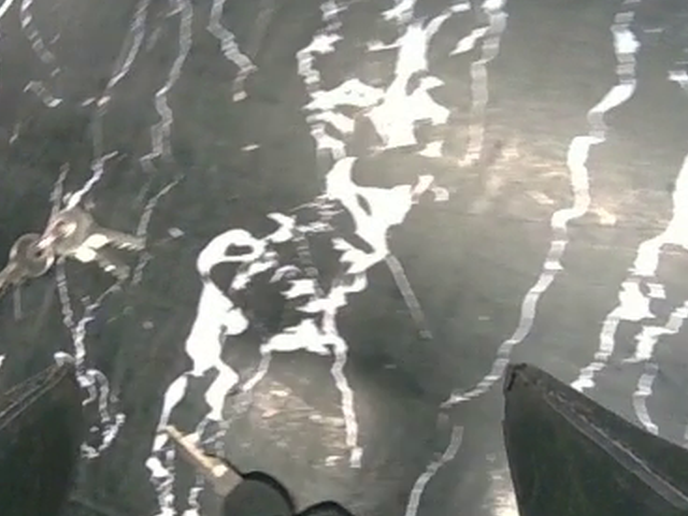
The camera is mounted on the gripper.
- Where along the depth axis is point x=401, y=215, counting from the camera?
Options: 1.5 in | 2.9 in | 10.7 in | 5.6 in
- 10.7 in
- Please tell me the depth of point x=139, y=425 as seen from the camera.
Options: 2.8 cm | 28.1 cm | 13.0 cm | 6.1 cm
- 28.1 cm
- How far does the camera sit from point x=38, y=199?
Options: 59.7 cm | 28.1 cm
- 28.1 cm
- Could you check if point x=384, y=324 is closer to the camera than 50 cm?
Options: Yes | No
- Yes
